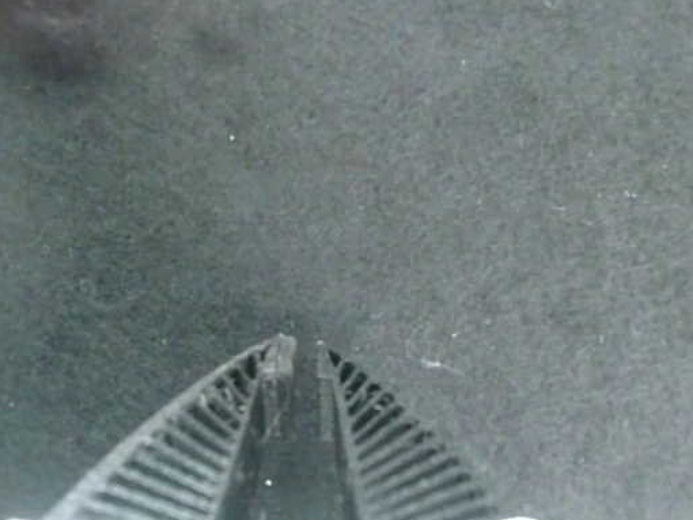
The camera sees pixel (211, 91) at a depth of 155 millimetres.
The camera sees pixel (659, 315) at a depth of 139 millimetres.
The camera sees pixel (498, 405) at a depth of 140 millimetres.
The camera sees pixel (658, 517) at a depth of 134 millimetres.
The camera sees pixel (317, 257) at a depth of 147 millimetres.
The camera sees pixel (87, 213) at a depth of 152 millimetres.
